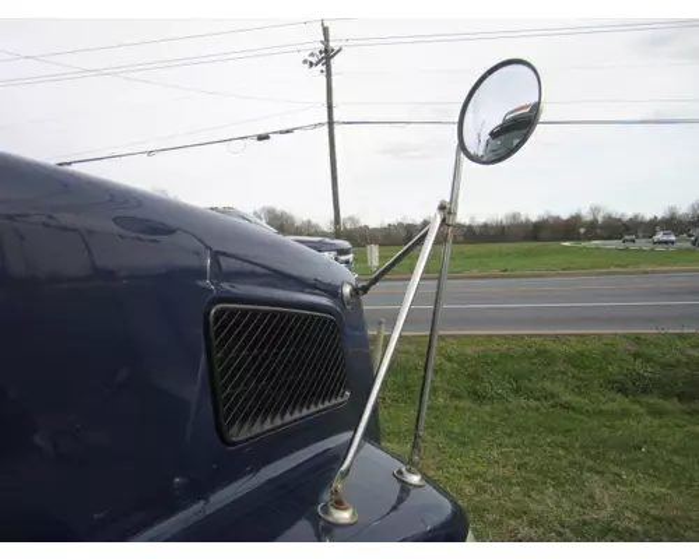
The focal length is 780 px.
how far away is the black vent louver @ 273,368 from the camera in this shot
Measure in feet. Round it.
It's about 5 feet away.
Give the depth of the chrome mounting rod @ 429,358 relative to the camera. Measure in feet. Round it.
It's roughly 5 feet from the lens.
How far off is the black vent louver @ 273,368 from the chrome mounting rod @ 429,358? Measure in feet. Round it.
Roughly 1 foot in a straight line.
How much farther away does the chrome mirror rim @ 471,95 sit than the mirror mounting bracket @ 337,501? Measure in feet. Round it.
It's 1 foot deeper.
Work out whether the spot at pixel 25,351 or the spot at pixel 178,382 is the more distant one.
The spot at pixel 178,382 is more distant.
